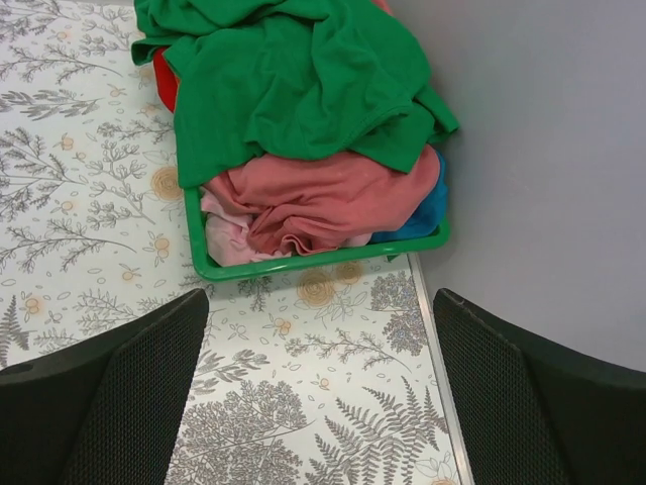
Which one is less deep in the scene, the basket at pixel <304, 261> or the surface at <149, 393>? Answer in JSON. -> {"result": "surface at <149, 393>"}
How far does the green t-shirt at pixel <293, 80> lie from the point of view of this shot, in cm? Roughly is fine. Answer in JSON. -> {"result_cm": 31}
How far is the pink t-shirt at pixel <323, 201> from me, looking through this camera, in cm? Roughly is fine. Answer in JSON. -> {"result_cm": 33}
What's the depth of the surface at <25, 384> in this frame, in cm? Roughly is fine. Answer in JSON. -> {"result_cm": 6}
Estimate how far from the lens the surface at <198, 61> is. I need it in cm. Roughly is fine. Answer in JSON. -> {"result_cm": 32}
